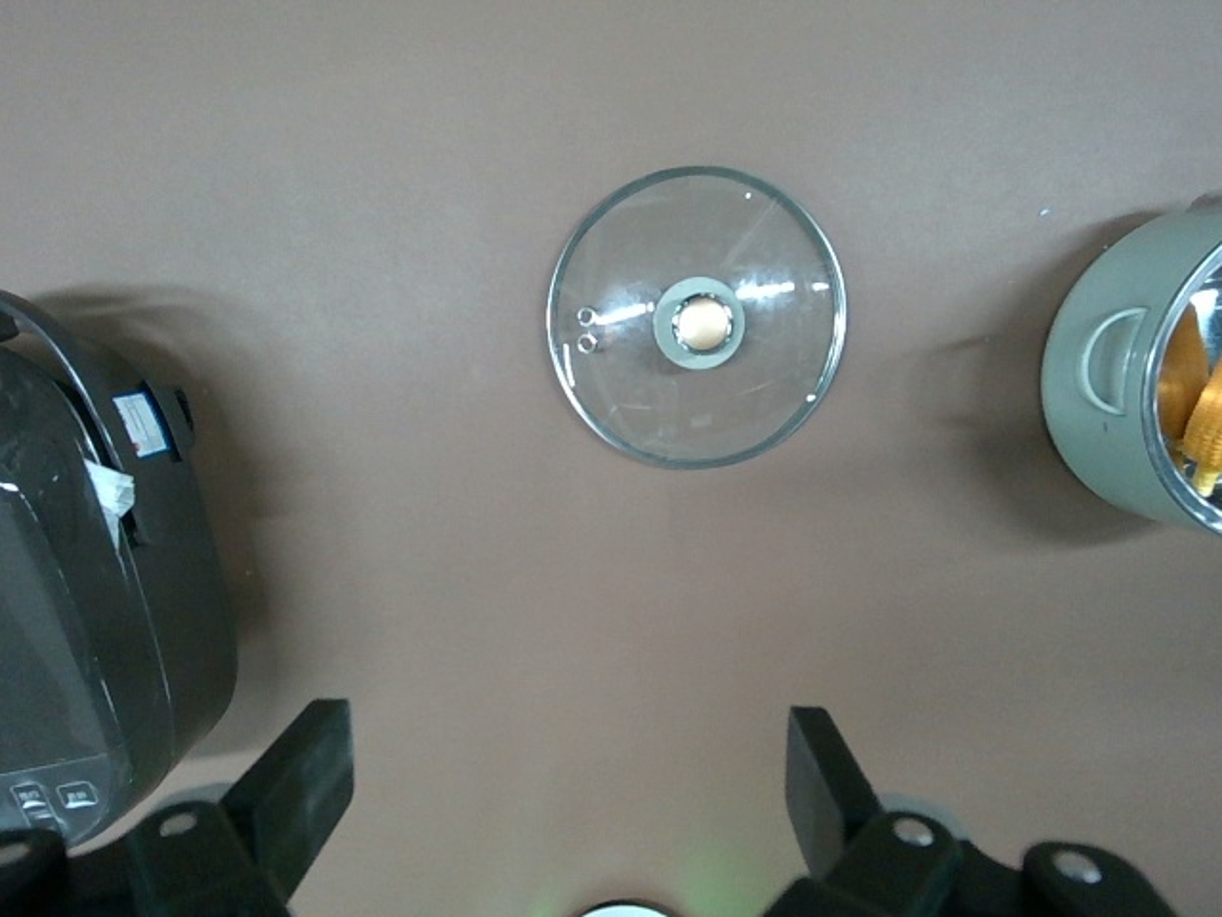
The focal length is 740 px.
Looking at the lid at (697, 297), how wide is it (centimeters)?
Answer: 24.2 centimeters
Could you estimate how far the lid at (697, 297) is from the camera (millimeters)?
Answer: 560 millimeters
